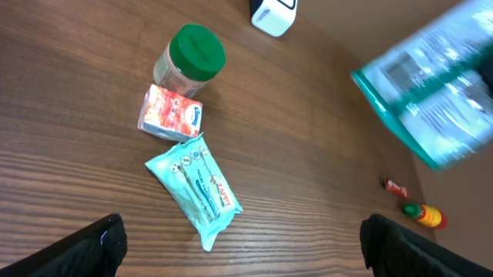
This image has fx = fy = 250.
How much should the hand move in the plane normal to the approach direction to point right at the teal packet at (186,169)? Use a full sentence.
The gripper should go 72 millimeters to the left and 90 millimeters down.
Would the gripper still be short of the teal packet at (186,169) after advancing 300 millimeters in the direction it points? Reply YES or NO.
NO.
